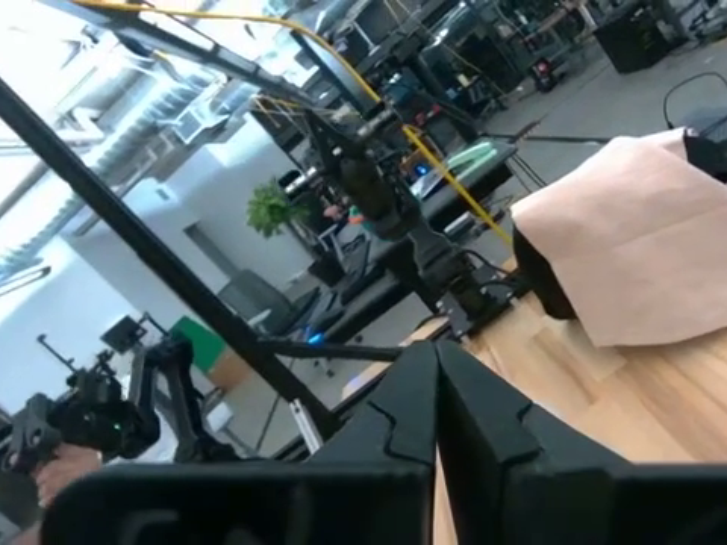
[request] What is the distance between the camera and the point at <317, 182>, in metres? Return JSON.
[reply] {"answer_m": 0.659}
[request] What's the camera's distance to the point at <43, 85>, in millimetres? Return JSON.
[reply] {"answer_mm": 4143}
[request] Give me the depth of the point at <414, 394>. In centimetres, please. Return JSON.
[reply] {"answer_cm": 7.8}
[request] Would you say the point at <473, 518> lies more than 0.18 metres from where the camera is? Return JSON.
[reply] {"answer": false}
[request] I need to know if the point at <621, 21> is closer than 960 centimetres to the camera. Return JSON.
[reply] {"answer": true}
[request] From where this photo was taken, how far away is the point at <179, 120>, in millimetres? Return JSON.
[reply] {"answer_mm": 4966}
